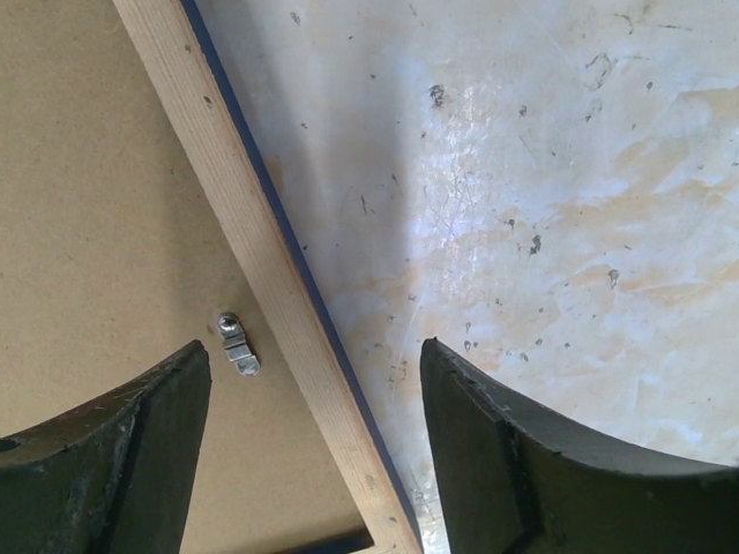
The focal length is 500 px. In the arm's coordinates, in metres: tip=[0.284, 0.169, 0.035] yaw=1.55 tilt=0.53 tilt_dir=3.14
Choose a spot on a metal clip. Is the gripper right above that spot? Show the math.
Metal clip: pixel (240, 357)
Going straight down, the gripper lands at: (315, 338)
Error right in the picture ≈ -0.025 m
Error up in the picture ≈ -0.010 m
Picture right, in the arm's axes = (cos(yaw), sin(yaw)) = (cos(1.55), sin(1.55)) = (0.021, 1.000)
Picture up, in the arm's axes = (-sin(yaw), cos(yaw)) = (-1.000, 0.021)
Move = error right × picture right + error up × picture up = -0.025 × (0.021, 1.000) + (-0.010) × (-1.000, 0.021) = (0.009, -0.025) m
Goal = tip + move = (0.284, 0.169) + (0.009, -0.025) = (0.293, 0.144) m
Length of the move = √(0.009² + (-0.025)²) = 0.027 m
Lined up (within 0.02 m)? 0.027 ≥ 0.02, so no
